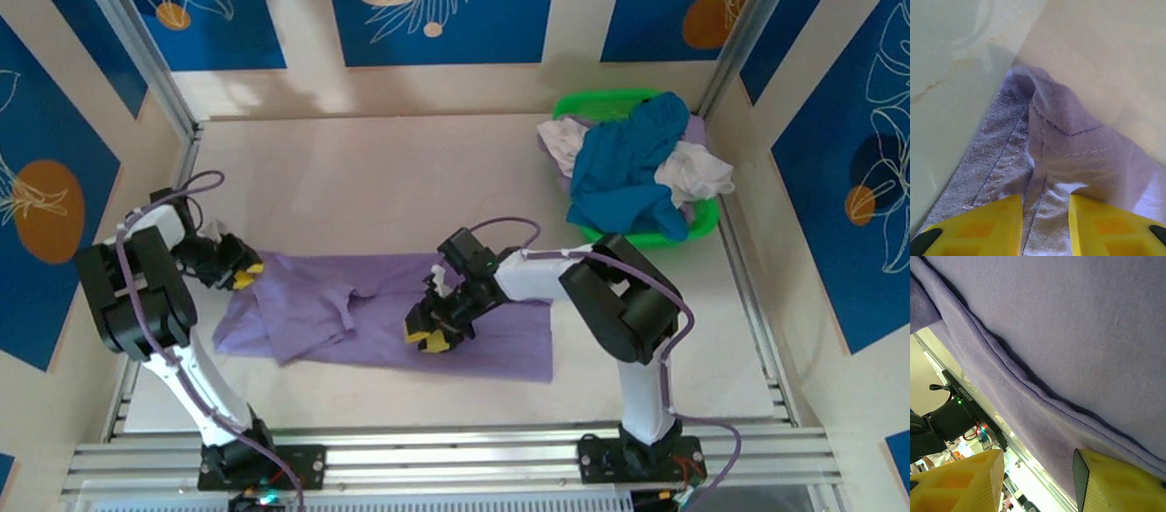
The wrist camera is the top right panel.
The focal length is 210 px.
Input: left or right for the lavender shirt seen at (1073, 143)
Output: right
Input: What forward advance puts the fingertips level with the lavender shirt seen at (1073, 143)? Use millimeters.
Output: 8 millimeters
